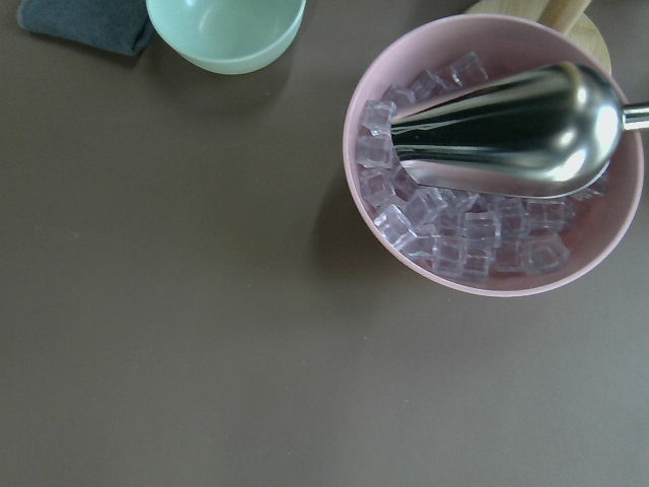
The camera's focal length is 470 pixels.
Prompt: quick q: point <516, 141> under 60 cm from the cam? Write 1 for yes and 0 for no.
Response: 1

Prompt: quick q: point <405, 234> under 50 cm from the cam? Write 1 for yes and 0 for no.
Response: 1

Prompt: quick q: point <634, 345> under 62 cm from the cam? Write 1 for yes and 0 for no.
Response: 1

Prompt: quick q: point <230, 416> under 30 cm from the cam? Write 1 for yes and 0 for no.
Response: 0

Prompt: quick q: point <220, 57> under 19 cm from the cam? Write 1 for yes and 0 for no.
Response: 0

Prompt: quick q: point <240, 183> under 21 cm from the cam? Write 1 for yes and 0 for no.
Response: 0

